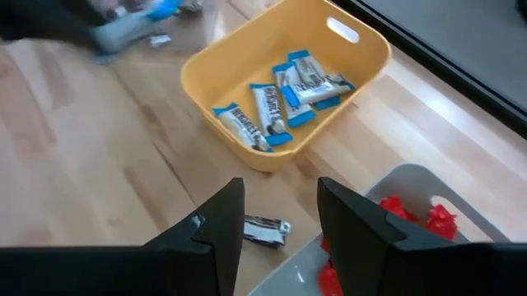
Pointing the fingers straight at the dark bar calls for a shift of 0.7 centimeters to the left and 11.3 centimeters down.
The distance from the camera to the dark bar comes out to 26.1 centimeters.
